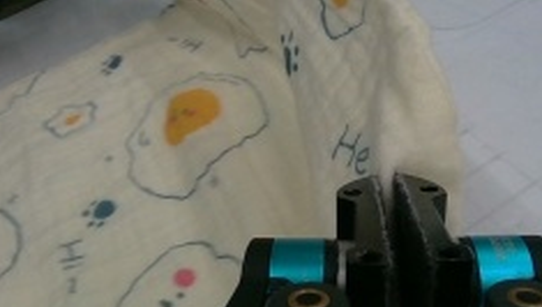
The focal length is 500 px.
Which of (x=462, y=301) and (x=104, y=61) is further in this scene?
(x=104, y=61)

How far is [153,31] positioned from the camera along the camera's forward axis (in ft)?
1.123

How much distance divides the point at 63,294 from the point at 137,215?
4.4 cm

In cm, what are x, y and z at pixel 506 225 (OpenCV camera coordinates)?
(8.6, 2.6, 17.3)

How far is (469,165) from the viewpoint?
0.196m

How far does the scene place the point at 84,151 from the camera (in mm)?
276

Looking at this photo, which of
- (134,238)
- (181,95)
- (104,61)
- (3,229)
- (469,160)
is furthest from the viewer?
(104,61)

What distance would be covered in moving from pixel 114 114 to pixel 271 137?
0.100 metres

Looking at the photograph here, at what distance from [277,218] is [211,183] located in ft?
0.135

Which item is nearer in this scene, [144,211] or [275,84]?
[144,211]

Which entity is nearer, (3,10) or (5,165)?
(5,165)

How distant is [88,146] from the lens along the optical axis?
0.909 feet

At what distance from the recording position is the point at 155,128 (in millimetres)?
272

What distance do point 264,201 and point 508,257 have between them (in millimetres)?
144

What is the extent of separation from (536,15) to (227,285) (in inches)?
7.96

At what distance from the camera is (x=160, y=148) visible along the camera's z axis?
25.9 centimetres

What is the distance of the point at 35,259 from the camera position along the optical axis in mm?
231

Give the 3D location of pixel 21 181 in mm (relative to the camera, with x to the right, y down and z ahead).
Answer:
(-126, 15, 273)

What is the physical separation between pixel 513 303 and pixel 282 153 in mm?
171

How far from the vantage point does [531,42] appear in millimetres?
235

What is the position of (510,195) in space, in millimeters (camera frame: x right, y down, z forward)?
(91, 16, 181)

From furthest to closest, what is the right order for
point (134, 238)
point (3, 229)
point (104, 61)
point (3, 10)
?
point (3, 10) > point (104, 61) > point (3, 229) > point (134, 238)

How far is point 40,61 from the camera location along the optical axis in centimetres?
35.6
